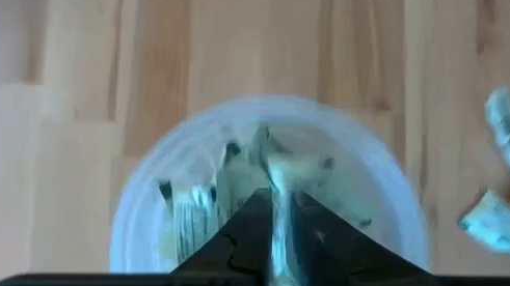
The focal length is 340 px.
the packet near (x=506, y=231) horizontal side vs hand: Right
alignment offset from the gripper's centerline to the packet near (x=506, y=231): Right: 133 mm / down: 53 mm
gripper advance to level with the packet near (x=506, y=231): 66 mm
